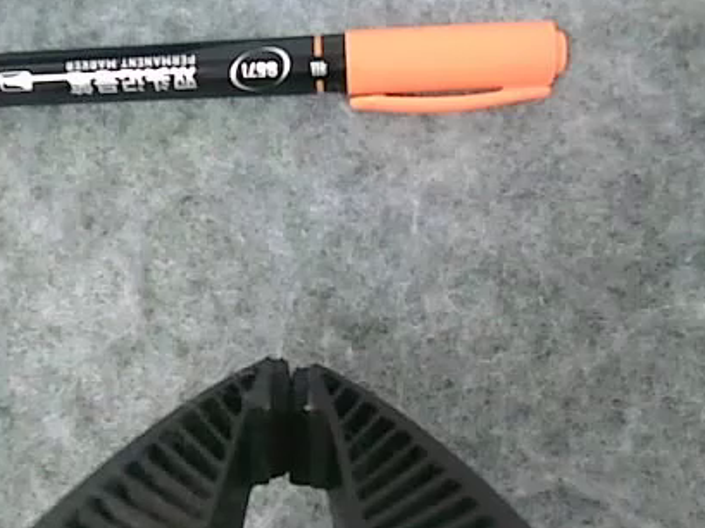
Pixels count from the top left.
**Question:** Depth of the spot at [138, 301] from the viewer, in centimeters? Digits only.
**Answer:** 14.5

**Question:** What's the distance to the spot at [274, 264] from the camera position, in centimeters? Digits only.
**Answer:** 14.6

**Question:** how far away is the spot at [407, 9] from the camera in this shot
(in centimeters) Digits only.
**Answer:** 15.5

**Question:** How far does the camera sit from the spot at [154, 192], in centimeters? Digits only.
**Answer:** 14.9

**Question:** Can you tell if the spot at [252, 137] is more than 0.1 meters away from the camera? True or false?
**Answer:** true

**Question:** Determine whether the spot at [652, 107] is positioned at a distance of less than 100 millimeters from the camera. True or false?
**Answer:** false

